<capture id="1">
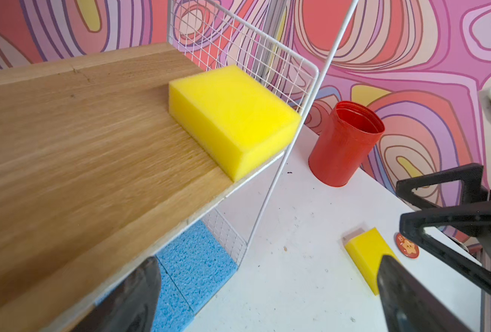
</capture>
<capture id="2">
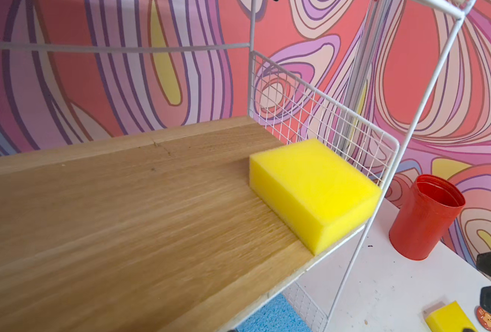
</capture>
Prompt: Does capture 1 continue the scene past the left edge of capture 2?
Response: no

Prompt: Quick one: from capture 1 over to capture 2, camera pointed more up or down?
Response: up

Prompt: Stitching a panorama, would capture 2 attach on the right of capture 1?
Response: no

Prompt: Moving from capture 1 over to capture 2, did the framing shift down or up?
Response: up

